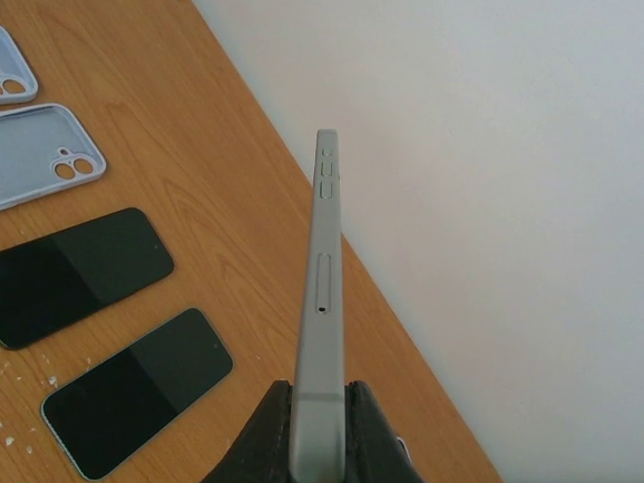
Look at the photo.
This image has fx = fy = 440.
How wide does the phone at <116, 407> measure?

approximately 7.0 centimetres

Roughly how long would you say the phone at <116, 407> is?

approximately 14.5 centimetres

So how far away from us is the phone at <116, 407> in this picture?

approximately 32.8 centimetres

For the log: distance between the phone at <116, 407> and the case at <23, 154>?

approximately 21.8 centimetres

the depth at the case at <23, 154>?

approximately 35.4 centimetres

